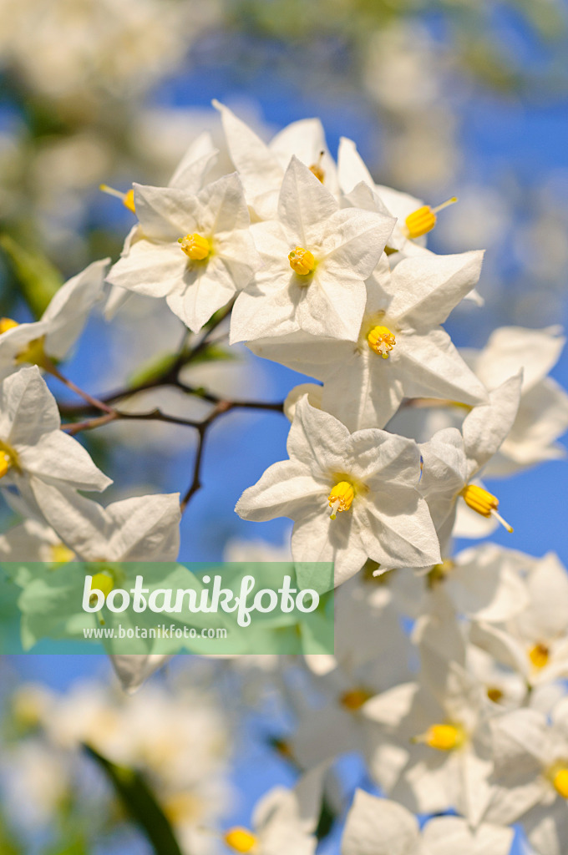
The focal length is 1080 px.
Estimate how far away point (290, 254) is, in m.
0.133
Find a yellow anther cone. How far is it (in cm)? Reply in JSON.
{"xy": [484, 503], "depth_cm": 13.4}
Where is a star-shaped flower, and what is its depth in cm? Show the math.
Location: (392, 345)
Opposite edges: (322, 392), (479, 271)
Apparent size = √((479 - 322)² + (392 - 271)²) = 198 px
True size ≈ 2.5 cm
Distance from the camera = focal length · true size / apparent size = 1080 · 2.5 / 198 = 13.6 cm
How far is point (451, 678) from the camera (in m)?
0.155
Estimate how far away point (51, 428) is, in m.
0.133
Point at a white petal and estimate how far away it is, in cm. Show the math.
Location: (491, 423)
Opposite edges: (468, 473), (519, 374)
Apparent size = √((519 - 468)² + (473 - 374)²) = 111 px
True size ≈ 1.4 cm
Distance from the camera = focal length · true size / apparent size = 1080 · 1.4 / 111 = 13.6 cm
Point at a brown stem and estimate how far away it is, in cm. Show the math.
Location: (75, 387)
Opposite edges: (42, 361), (111, 412)
Apparent size = √((111 - 42)² + (412 - 361)²) = 86 px
True size ≈ 1.2 cm
Distance from the camera = focal length · true size / apparent size = 1080 · 1.2 / 86 = 15.1 cm
